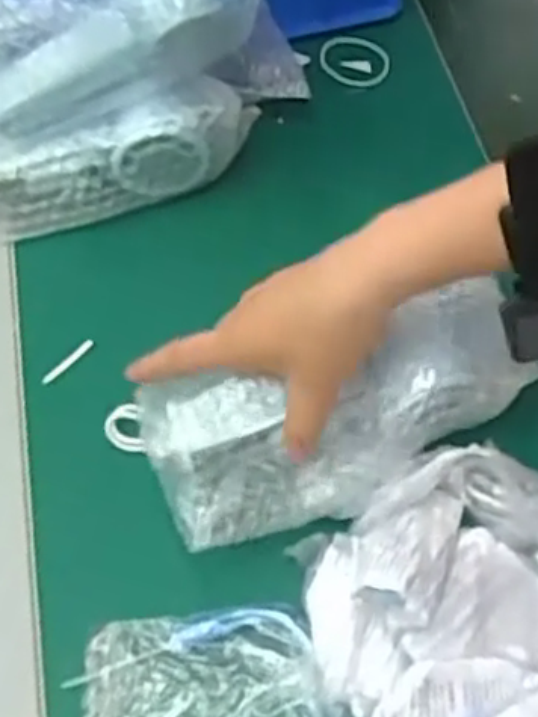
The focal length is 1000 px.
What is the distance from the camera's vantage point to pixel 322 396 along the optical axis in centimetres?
46.9

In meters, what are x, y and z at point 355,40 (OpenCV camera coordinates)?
(0.060, -0.222, 0.673)

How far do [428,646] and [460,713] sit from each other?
3.0 centimetres

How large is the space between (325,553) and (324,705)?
0.067 m

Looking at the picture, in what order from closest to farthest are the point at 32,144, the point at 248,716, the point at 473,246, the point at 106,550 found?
the point at 473,246
the point at 248,716
the point at 106,550
the point at 32,144

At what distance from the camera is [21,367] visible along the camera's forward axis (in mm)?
569

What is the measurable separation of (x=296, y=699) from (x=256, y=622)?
0.039 m

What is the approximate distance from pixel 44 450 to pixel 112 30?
231 mm

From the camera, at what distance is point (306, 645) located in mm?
478

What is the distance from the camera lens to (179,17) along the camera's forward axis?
539 mm

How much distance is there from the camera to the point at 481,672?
45.1 centimetres

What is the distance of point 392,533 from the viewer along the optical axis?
18.74 inches

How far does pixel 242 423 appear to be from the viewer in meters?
0.492

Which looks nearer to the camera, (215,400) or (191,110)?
(215,400)

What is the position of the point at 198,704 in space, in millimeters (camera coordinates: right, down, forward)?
(-30, 151, 475)

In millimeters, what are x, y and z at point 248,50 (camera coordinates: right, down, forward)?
(-13, -190, 602)

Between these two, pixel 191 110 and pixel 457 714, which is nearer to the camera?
pixel 457 714

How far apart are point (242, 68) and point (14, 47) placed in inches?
5.40

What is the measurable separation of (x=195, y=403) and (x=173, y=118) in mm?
172

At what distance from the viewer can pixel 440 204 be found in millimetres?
428

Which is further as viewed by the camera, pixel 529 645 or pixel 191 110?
pixel 191 110

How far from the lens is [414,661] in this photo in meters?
0.458

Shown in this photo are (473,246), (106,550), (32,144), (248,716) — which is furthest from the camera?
(32,144)
